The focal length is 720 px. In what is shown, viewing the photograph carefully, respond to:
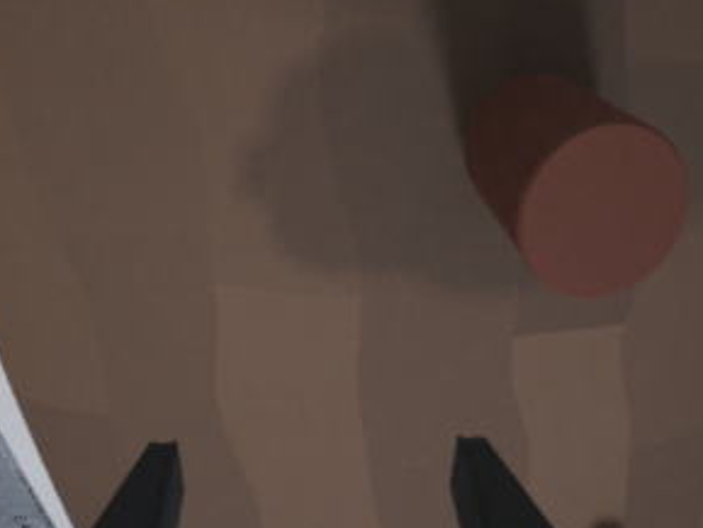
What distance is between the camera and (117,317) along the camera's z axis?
0.633 feet

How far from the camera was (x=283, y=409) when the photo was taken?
211mm

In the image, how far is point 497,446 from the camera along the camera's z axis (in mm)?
224

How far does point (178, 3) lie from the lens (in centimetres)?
15.8

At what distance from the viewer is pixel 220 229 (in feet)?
0.603

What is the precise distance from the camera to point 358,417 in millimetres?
214

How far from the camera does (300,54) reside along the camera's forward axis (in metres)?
0.166

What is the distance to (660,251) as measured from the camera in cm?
14.3
